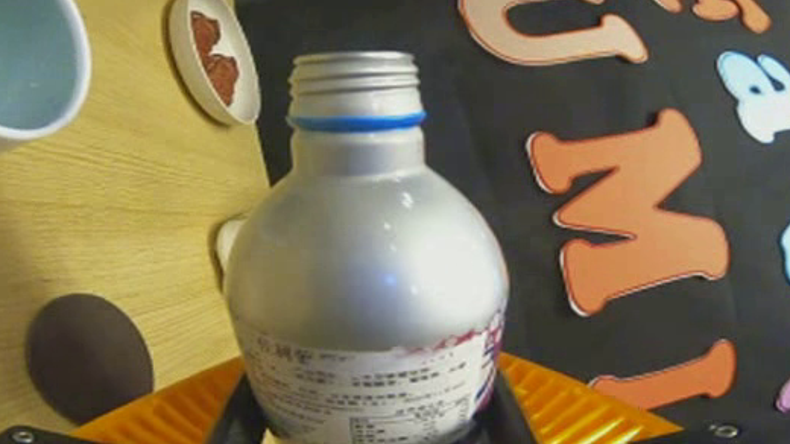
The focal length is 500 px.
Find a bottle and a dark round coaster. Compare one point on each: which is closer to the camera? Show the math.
Bottle: pixel (365, 265), depth ≈ 9.3 cm
Dark round coaster: pixel (87, 359), depth ≈ 23.4 cm
Comparison: 9.3 < 23.4
Closer: bottle
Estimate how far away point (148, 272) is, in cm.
33.6
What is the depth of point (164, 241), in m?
0.374
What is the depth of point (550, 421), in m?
0.096
